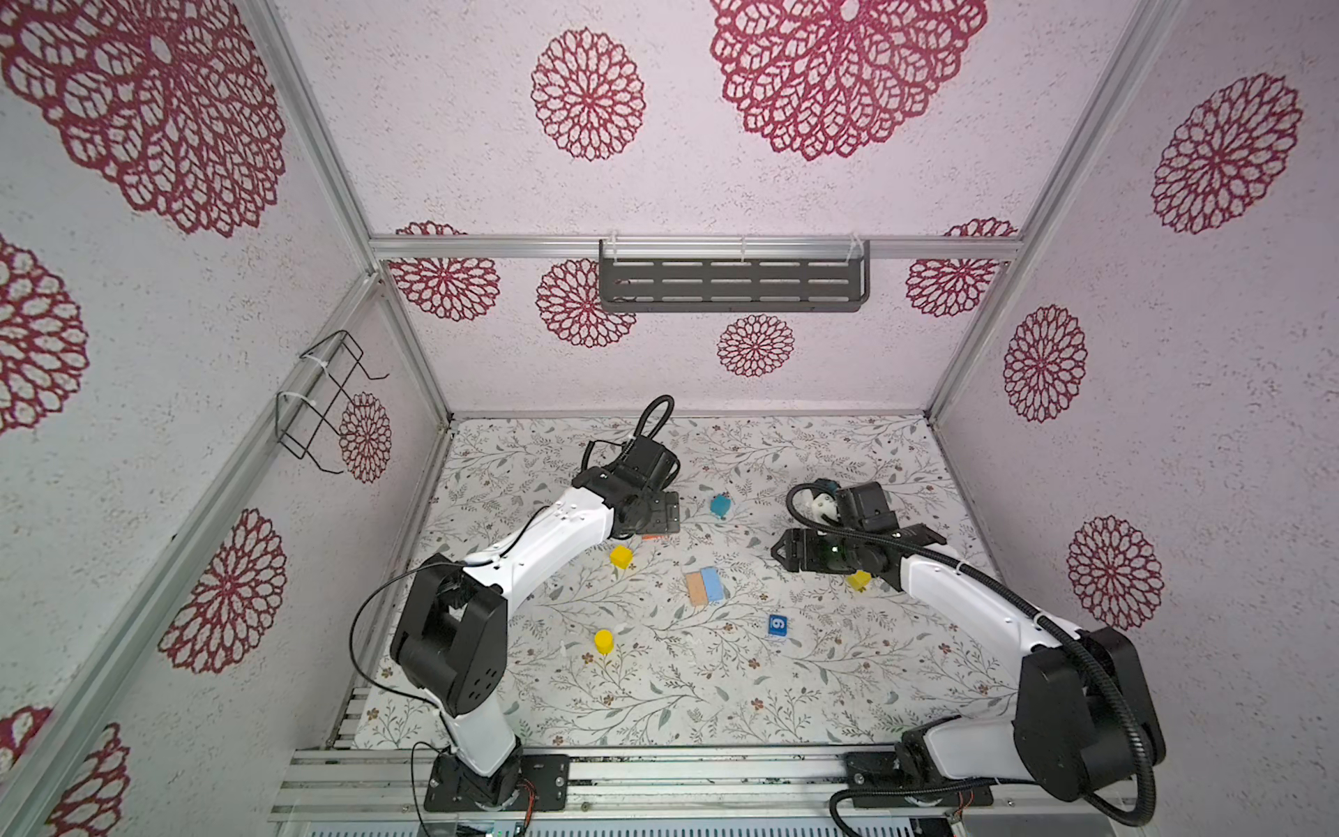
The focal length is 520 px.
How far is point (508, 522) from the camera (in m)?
1.050
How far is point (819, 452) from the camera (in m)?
1.171
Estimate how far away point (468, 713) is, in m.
0.488
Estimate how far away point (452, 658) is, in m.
0.462
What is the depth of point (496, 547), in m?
0.517
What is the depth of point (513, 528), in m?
1.041
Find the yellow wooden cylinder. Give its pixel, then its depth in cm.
(603, 641), 86.8 cm
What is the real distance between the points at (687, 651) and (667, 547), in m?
0.209
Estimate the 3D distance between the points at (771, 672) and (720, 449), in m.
0.495
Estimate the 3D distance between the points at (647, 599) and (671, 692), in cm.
16.7
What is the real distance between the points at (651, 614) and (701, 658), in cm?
11.6
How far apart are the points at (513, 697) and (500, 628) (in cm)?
44.4
